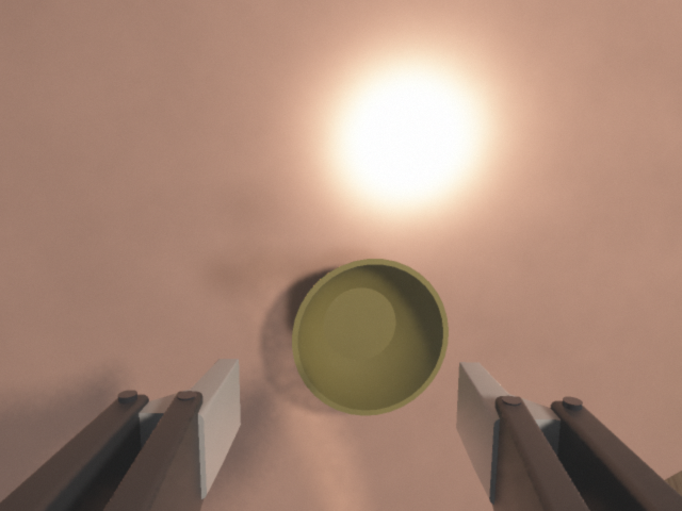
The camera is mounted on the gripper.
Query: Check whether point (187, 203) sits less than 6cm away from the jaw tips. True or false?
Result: False.
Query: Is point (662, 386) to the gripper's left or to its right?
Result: Right, judging by the image.
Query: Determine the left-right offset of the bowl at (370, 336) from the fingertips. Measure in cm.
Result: Close to 1.3cm right.
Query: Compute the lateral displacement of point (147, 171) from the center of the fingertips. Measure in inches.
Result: About 4.2in left.
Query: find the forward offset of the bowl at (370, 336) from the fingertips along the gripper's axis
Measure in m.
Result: 0.122m in the pointing direction.
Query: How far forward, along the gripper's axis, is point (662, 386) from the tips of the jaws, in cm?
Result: I'd say 16.5cm.
